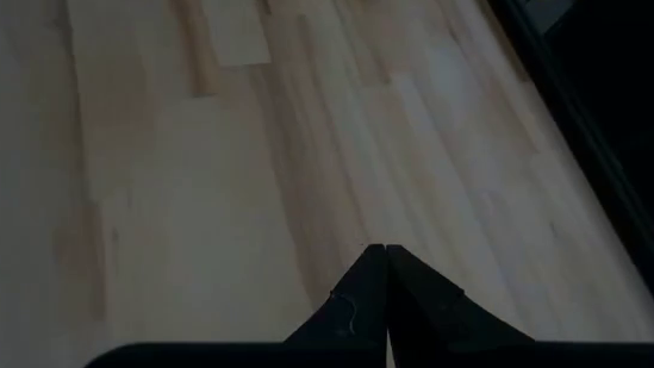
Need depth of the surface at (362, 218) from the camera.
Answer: 27.0 centimeters
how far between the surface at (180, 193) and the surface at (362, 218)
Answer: 12.1 centimeters
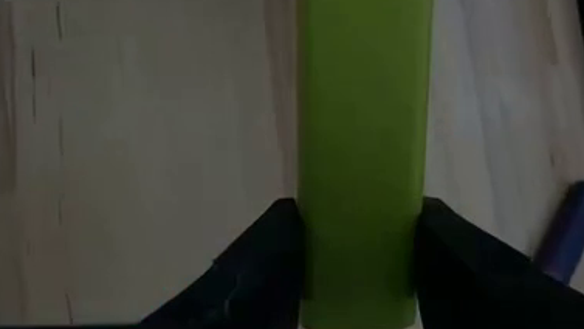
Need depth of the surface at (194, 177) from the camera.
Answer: 21.9 centimeters
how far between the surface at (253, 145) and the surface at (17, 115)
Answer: 9.6 centimeters
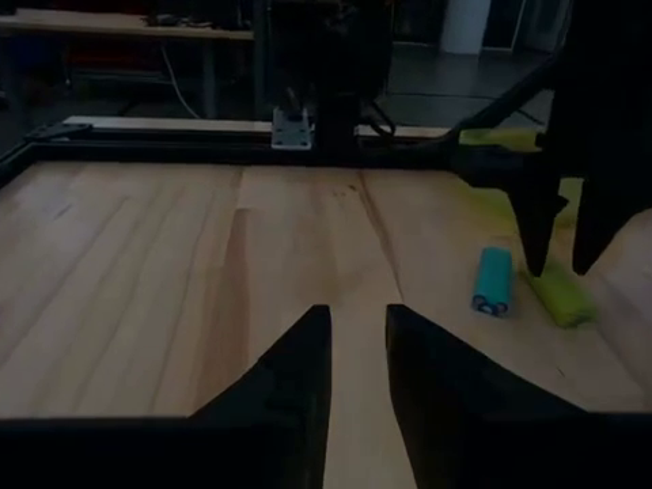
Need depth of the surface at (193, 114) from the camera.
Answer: 293.2 centimeters
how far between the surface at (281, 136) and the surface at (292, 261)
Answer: 25.7 centimeters
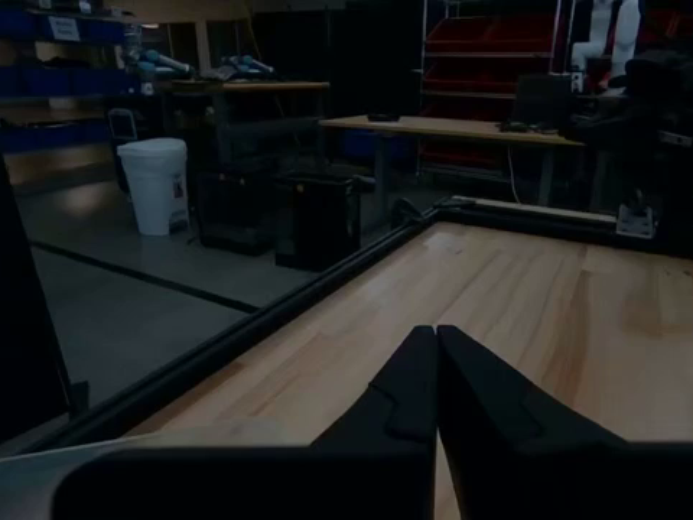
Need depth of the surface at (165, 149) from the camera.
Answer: 319.9 centimeters
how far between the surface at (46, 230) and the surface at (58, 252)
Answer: 54.3 centimeters
